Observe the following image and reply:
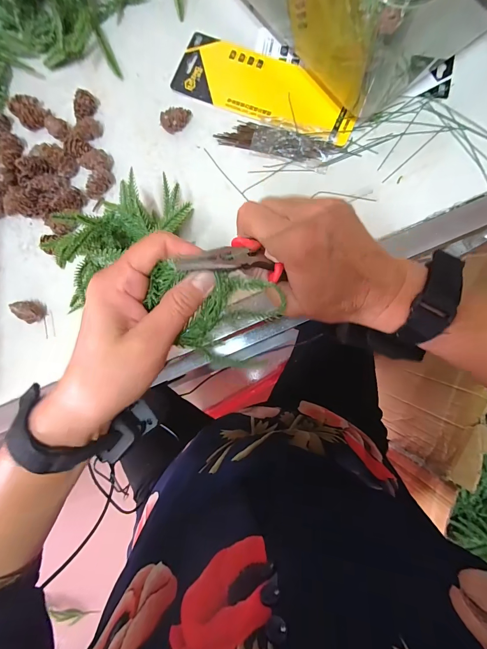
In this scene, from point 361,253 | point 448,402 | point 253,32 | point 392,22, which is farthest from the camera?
point 448,402

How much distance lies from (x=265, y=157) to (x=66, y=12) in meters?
0.31

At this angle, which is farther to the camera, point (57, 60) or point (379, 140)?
point (57, 60)

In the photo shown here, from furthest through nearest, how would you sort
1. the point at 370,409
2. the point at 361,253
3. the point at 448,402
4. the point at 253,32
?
the point at 448,402
the point at 370,409
the point at 253,32
the point at 361,253

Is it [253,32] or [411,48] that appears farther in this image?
[253,32]

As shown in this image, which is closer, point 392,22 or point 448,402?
point 392,22

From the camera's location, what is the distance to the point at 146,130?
37.4cm

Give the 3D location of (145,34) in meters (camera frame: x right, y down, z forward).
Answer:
(-0.123, -0.363, 0.387)

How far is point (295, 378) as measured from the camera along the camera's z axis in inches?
23.04

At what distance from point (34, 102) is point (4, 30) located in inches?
4.39

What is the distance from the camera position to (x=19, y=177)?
14.25 inches

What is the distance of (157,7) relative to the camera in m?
0.39

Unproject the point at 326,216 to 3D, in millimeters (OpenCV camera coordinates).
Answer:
(52, -68, 194)

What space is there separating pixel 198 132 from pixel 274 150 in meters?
0.10

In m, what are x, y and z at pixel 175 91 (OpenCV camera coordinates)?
(-0.082, -0.282, 0.374)

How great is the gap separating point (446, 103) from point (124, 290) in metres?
0.40

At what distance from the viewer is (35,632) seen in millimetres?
236

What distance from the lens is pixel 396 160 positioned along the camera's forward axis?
336 millimetres

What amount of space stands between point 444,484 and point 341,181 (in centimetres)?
53.7

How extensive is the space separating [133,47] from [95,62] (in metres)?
0.05

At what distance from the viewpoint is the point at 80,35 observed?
0.36 m

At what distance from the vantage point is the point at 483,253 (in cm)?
74.0

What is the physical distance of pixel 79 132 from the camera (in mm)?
366
